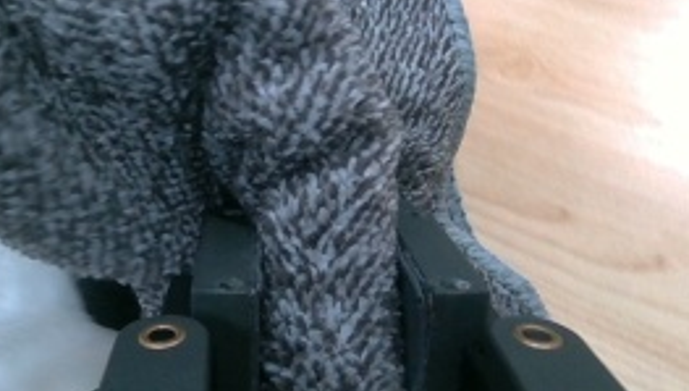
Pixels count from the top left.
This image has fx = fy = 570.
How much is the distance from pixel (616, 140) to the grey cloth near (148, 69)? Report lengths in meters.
0.208 meters
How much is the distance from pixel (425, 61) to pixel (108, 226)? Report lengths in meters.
0.065 meters
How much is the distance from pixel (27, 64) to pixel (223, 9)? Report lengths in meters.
0.027 meters
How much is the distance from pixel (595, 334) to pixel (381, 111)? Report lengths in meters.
0.146 meters
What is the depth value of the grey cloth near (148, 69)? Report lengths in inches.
Around 2.9 inches.
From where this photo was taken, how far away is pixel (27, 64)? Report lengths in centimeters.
7.1 centimeters from the camera.
